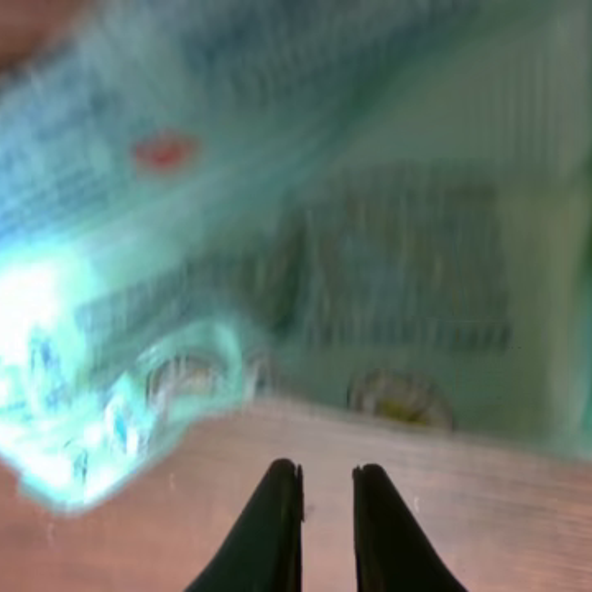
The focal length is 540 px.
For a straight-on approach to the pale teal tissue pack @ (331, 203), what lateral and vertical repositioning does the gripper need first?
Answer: 0.001 metres left and 0.051 metres up should do it.
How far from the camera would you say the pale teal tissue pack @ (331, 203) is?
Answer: It's 0.075 metres away.
